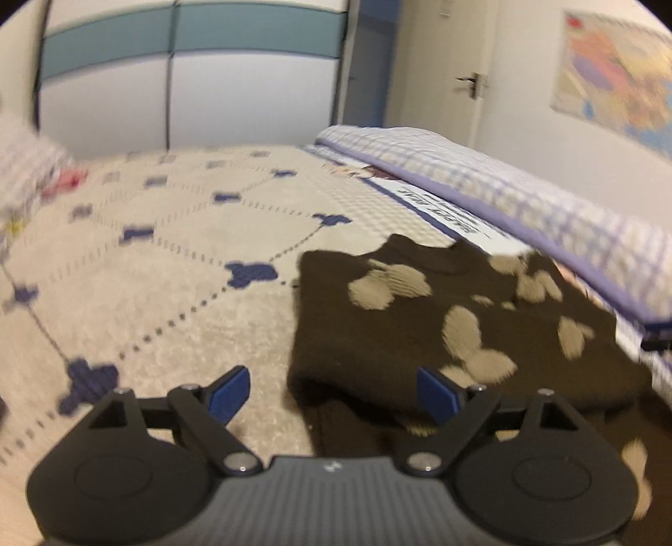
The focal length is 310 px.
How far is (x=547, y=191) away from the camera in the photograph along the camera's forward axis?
1.783ft

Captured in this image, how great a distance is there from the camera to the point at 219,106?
1.260 metres

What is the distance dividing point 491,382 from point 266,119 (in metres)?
1.592

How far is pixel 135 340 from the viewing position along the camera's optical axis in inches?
8.91

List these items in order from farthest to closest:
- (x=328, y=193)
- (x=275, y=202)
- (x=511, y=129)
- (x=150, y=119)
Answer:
1. (x=511, y=129)
2. (x=150, y=119)
3. (x=328, y=193)
4. (x=275, y=202)

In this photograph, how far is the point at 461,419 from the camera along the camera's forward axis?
0.076 meters

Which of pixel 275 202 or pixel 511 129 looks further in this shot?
pixel 511 129

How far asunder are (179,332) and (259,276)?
115 mm

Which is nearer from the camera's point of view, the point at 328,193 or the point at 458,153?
the point at 328,193

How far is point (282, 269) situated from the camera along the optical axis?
0.353 meters

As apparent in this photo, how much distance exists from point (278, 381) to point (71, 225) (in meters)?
0.509

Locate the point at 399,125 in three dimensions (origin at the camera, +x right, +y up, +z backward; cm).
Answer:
(53.8, 138.4, -223.8)

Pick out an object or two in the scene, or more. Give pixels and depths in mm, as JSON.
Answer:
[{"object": "cream quilt", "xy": [147, 273], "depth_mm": 314}, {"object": "dark brown sweater", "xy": [420, 332], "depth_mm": 241}]

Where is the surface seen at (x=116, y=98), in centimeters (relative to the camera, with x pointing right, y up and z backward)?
(-103.3, 94.4, -100.7)

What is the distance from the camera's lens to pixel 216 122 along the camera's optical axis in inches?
51.22

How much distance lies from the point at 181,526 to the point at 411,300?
242 millimetres

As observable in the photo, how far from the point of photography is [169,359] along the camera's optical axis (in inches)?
8.50

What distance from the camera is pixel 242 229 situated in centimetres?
43.6
